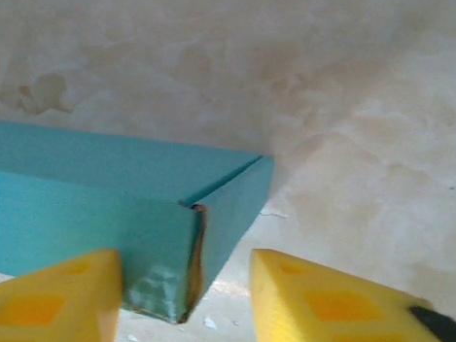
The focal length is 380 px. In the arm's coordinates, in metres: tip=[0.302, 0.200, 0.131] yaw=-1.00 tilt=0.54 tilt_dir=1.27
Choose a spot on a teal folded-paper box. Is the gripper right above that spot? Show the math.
Teal folded-paper box: pixel (5, 197)
Spot straight below the gripper: (186, 268)
Error right in the picture ~ -0.059 m
Error up in the picture ~ 0.012 m
Picture right, in the arm's axes = (cos(yaw), sin(yaw)) = (cos(-1.00), sin(-1.00)) = (0.540, -0.841)
Picture up, in the arm's axes = (-sin(yaw), cos(yaw)) = (0.841, 0.540)
Move = error right * picture right + error up * picture up = -0.059 * (0.540, -0.841) + 0.012 * (0.841, 0.540) = (-0.022, 0.056) m
Target = tip + move = (0.302, 0.200) + (-0.022, 0.056) = (0.280, 0.256) m
Distance to move = sqrt((-0.022)**2 + 0.056**2) = 0.060 m
Lined up (within 0.02 m)? 0.060 >= 0.02, so no
